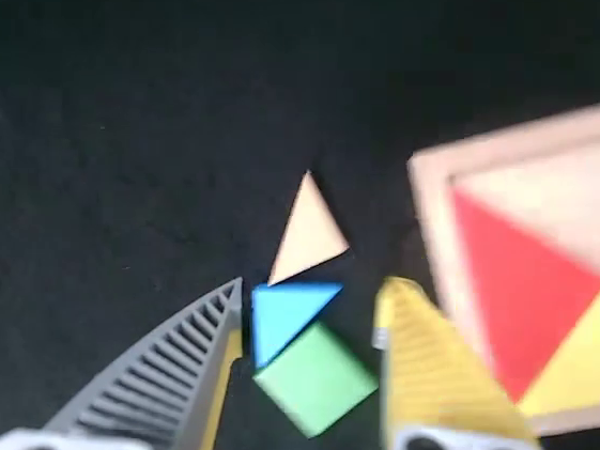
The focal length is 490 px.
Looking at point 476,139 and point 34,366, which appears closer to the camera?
point 476,139

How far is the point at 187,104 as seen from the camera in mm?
189

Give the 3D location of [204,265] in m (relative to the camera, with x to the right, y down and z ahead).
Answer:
(-0.039, 0.017, 0.198)

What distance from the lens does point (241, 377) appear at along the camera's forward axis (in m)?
0.21

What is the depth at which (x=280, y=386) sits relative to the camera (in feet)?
0.65

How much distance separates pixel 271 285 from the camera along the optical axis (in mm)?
195

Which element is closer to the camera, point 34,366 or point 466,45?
point 466,45

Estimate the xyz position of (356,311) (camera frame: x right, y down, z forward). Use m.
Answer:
(0.023, 0.035, 0.198)

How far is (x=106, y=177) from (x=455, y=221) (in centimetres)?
13.8

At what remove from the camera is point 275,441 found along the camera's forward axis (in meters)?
0.21

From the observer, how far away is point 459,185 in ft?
0.60

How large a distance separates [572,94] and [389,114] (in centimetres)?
6.4

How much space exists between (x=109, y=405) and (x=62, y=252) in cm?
13.8

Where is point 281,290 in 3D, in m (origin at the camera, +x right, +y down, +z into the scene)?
(-0.007, 0.026, 0.191)

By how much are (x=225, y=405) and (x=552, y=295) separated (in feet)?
0.45

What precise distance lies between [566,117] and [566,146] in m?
0.01

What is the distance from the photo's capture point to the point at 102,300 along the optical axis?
0.667 ft

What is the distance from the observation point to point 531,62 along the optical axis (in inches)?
7.02

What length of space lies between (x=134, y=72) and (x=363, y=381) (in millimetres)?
151

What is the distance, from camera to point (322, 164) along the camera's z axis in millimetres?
189
